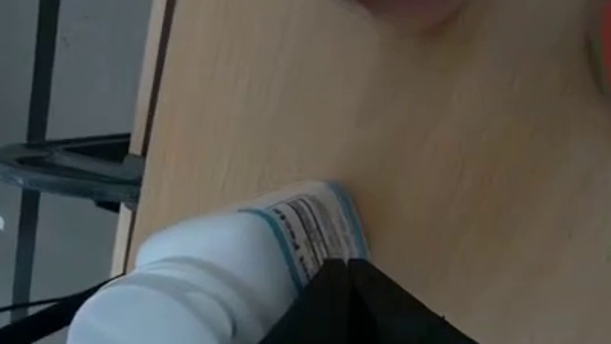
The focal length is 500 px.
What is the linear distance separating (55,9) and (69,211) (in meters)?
0.55

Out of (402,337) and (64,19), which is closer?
(402,337)

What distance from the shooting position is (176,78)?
16.8 cm

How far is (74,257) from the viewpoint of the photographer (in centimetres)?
143.7

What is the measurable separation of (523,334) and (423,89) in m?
0.07

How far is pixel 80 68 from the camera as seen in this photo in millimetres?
1329

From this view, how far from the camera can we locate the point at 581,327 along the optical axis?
133mm

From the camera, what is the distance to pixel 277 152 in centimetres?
15.8

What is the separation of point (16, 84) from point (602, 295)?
160.4 cm

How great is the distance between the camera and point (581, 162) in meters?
0.13

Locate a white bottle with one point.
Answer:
[211, 295]

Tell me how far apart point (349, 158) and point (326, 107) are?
17 mm

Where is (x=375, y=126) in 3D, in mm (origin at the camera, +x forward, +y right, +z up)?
(146, 20, 13)

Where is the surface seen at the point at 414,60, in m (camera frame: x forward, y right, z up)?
(0.140, 0.030, 0.031)

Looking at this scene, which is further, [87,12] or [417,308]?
[87,12]

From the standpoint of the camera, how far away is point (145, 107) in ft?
0.68

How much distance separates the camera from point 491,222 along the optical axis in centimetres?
13.8
